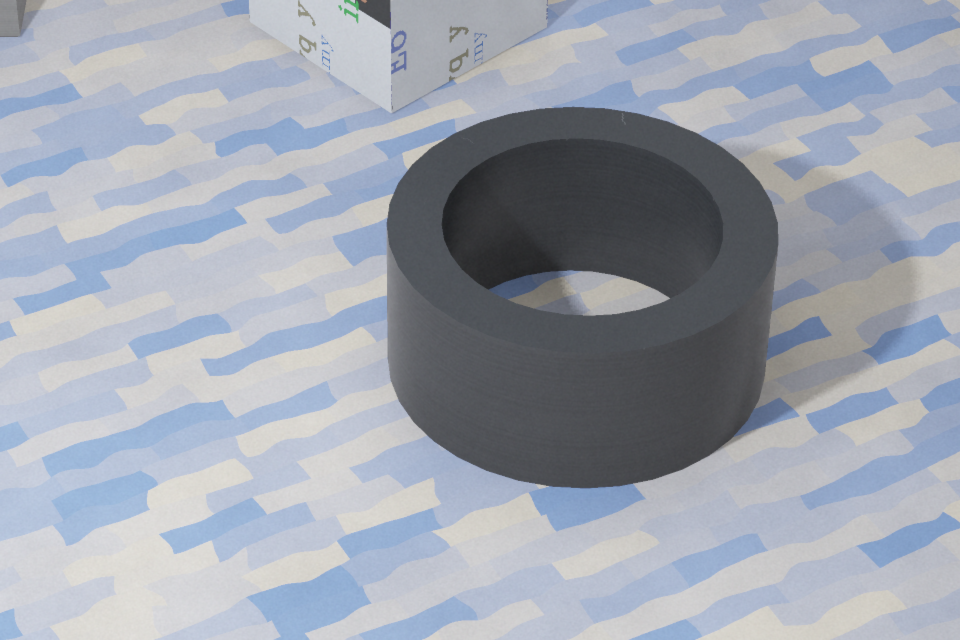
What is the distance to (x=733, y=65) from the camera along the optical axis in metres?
0.927

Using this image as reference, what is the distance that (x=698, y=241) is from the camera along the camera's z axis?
2.677 ft

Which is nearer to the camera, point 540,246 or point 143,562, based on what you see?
point 143,562

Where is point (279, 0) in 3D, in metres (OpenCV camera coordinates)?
(-0.063, -0.101, 0.922)

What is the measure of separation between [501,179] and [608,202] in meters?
0.033

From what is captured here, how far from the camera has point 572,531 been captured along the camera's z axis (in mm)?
768

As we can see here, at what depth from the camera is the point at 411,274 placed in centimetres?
77.2

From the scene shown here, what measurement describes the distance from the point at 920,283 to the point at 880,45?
118 millimetres

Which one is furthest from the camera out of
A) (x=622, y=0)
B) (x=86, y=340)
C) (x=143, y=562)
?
(x=622, y=0)

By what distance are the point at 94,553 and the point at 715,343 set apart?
0.170 meters

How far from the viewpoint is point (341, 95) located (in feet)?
2.993

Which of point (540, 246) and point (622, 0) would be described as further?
point (622, 0)

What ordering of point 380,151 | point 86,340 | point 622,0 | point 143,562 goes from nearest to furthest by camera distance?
point 143,562 → point 86,340 → point 380,151 → point 622,0

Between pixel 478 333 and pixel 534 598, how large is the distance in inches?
2.74

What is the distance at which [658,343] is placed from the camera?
0.752 meters

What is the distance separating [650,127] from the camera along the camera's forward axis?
822 millimetres

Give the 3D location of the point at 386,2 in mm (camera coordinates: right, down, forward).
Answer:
(-28, -95, 879)

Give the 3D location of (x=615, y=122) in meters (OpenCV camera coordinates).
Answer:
(0.038, -0.056, 0.824)

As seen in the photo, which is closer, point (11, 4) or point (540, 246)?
point (540, 246)

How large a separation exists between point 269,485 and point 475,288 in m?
0.077

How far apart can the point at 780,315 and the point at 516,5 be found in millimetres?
151

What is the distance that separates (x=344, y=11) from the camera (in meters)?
0.898

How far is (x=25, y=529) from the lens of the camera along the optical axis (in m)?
0.766
